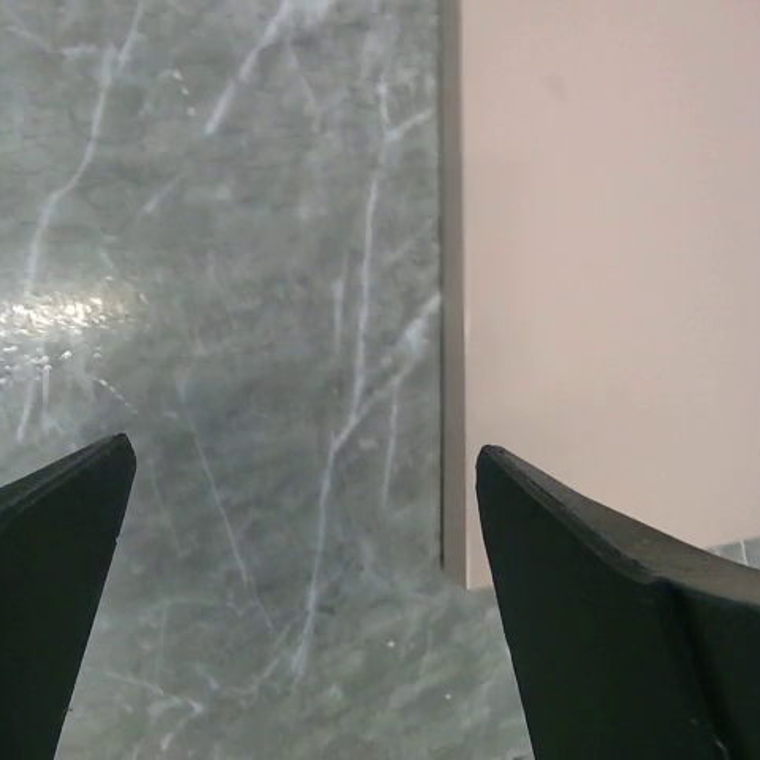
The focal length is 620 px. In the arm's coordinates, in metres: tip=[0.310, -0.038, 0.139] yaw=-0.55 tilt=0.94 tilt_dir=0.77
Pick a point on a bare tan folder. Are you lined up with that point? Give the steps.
Bare tan folder: pixel (621, 133)
Where the gripper would land if lowered vertically: (223, 428)
Offset right in the image ≈ 0.205 m
Offset up in the image ≈ 0.152 m
Image right, in the arm's axes = (cos(yaw), sin(yaw)) = (cos(-0.55), sin(-0.55)) = (0.853, -0.523)
Image up, in the arm's axes = (-sin(yaw), cos(yaw)) = (0.523, 0.853)
Move = offset right × image right + offset up × image up = 0.205 × (0.853, -0.523) + 0.152 × (0.523, 0.853) = (0.254, 0.022) m
Target = tip + move = (0.310, -0.038) + (0.254, 0.022) = (0.564, -0.016) m
Length of the move = √(0.254² + 0.022²) = 0.255 m
Lined up (within 0.02 m)? 0.255 ≥ 0.02, so no
